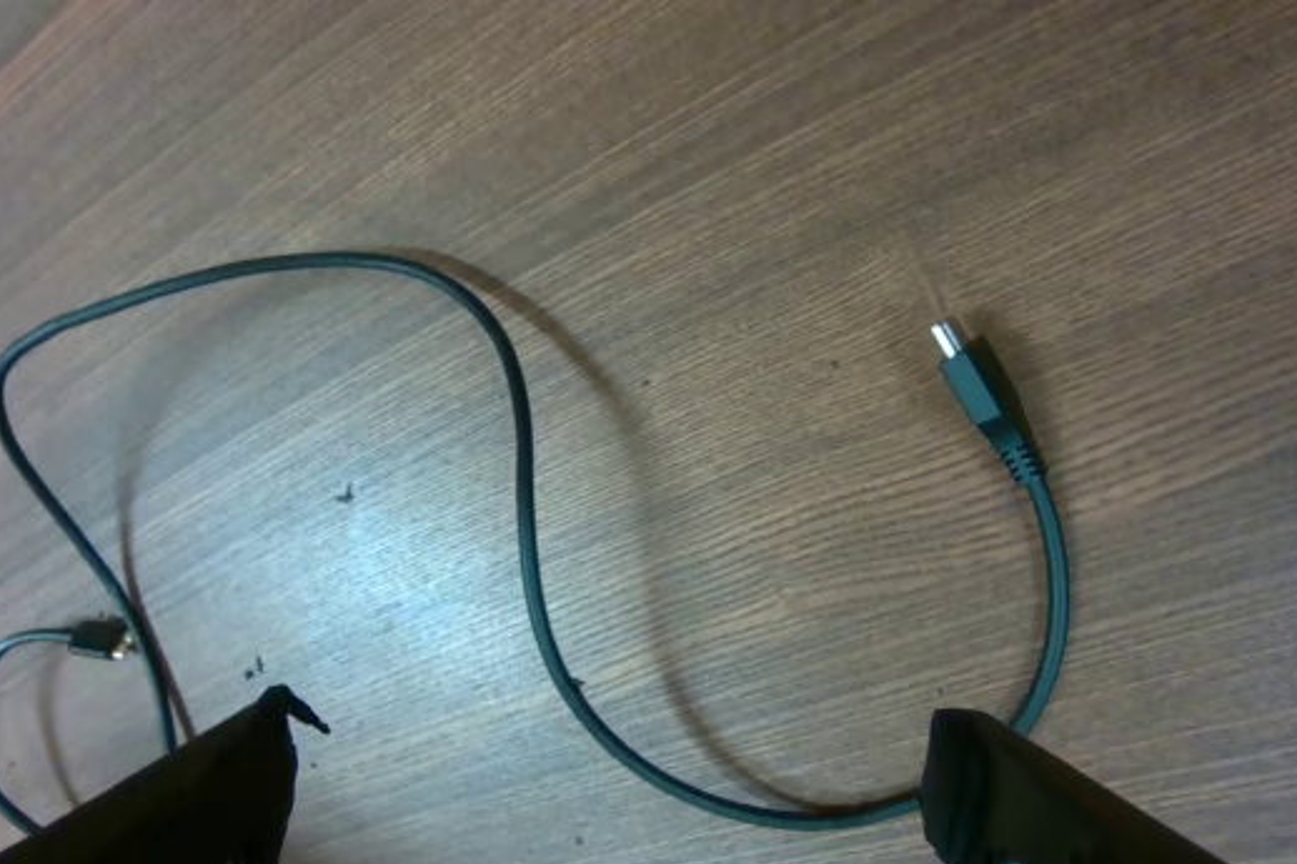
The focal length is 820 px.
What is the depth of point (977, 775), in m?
0.085
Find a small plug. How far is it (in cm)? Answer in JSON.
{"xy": [103, 637], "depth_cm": 36.7}
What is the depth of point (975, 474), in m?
0.240
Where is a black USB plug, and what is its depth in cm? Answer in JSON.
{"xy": [975, 376], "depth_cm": 22.4}
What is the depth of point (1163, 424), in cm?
22.3
